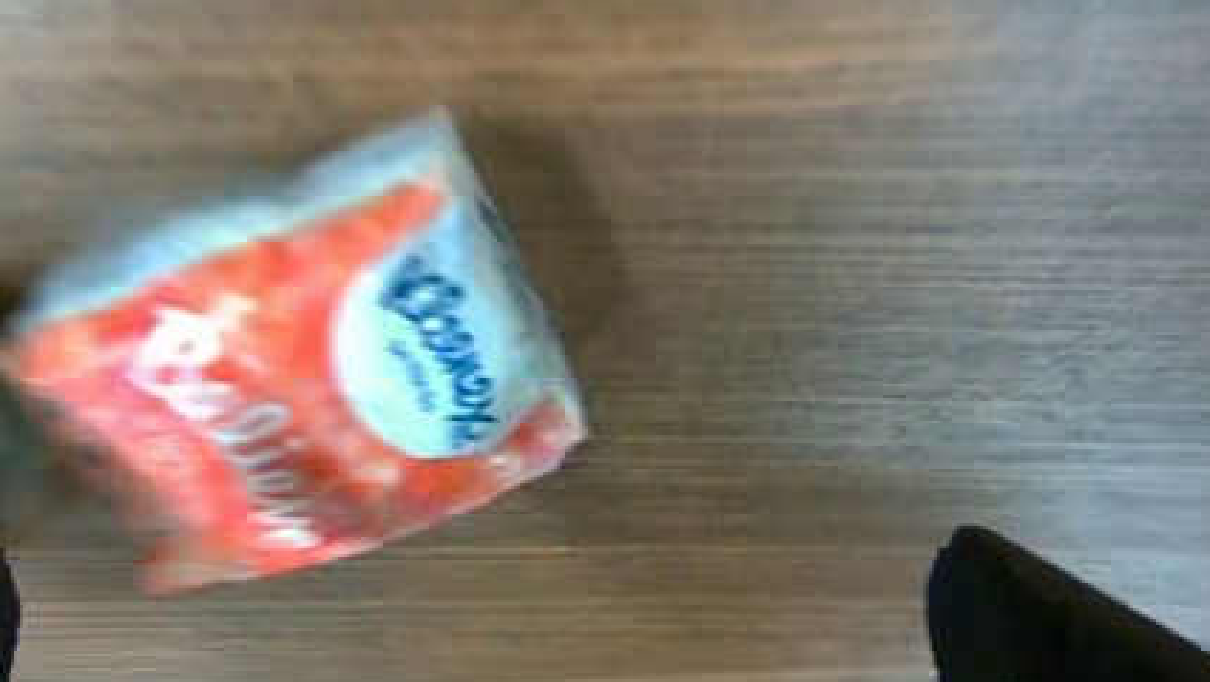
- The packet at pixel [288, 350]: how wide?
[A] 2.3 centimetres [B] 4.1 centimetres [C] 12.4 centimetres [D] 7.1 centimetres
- D
